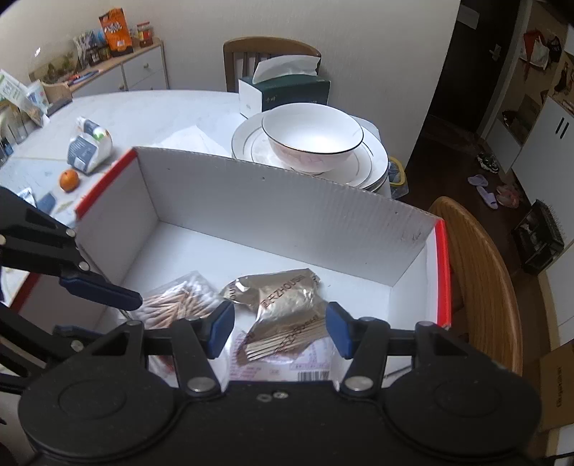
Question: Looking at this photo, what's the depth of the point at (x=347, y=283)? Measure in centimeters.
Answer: 26.2

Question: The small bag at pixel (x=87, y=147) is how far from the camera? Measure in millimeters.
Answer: 342

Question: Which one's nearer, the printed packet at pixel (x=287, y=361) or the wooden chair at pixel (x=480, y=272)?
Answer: printed packet

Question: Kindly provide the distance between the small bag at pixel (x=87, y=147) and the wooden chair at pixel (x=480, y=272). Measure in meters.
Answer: 0.620

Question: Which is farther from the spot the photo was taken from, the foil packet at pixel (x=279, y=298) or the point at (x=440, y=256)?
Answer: foil packet at pixel (x=279, y=298)

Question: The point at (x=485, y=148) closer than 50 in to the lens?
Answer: no

